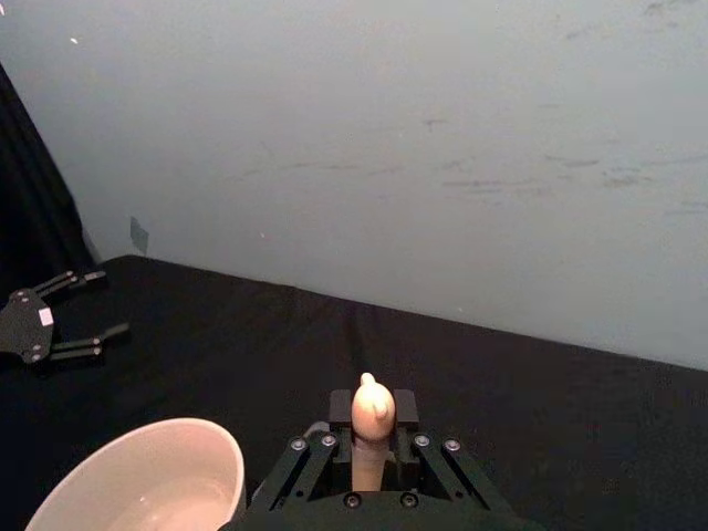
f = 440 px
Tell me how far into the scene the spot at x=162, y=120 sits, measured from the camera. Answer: 61.5 centimeters
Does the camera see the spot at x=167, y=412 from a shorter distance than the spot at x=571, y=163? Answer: no
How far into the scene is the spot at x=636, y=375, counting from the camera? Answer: 36.9 centimeters
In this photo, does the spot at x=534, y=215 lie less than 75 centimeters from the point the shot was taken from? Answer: yes
